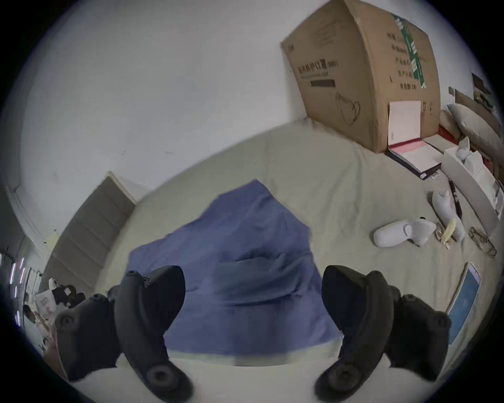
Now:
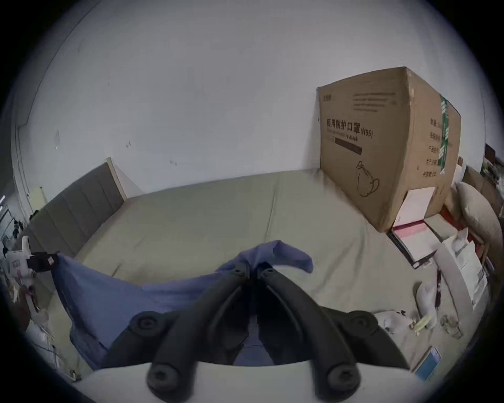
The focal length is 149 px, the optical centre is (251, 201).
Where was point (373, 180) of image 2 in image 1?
[353, 105]
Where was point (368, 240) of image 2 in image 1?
[366, 161]
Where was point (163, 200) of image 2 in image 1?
[169, 188]
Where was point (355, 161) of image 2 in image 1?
[333, 95]
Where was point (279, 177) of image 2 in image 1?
[270, 133]
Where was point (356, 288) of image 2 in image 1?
[363, 202]
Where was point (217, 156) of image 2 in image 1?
[207, 133]
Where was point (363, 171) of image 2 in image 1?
[343, 101]
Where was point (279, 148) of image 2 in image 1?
[261, 107]
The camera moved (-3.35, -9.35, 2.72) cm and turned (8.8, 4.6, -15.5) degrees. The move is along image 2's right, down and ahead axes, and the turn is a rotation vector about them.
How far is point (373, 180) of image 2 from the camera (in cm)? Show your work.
Match in image 1: (353, 105)
Lens distortion: too large to triangulate
Depth by eye ≈ 39.2 cm
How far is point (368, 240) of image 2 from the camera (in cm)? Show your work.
Match in image 1: (366, 161)
Lens distortion: too large to triangulate
Depth by eye ≈ 34.7 cm
